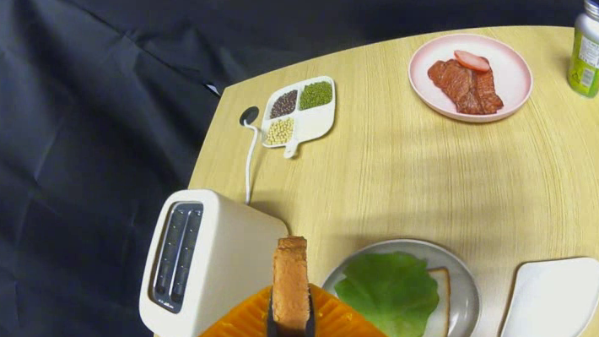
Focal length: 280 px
**Given the leafy greens at column 390, row 293 and the surface at column 331, row 273, return the one closer to the camera.**
The leafy greens at column 390, row 293.

**Please report the distance between the lens and the surface at column 177, row 138. In inches, please.**
About 37 inches.

**Say which is nearer to the lens: the wooden table at column 504, row 191 or the pink plate at column 508, row 84.**
The wooden table.

